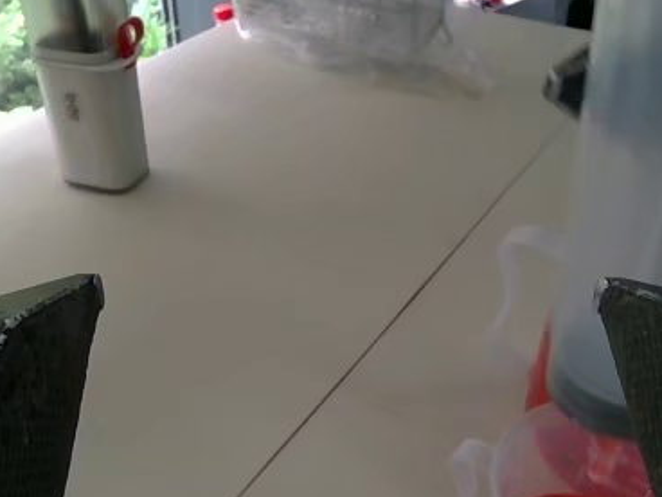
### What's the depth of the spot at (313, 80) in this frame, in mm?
about 648 mm

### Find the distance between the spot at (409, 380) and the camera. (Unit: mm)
about 357 mm

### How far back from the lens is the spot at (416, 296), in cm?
about 41 cm

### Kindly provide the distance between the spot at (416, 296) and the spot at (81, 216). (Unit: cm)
about 22 cm

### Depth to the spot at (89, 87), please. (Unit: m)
about 0.43 m

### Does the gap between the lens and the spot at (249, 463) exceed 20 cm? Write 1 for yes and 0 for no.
1

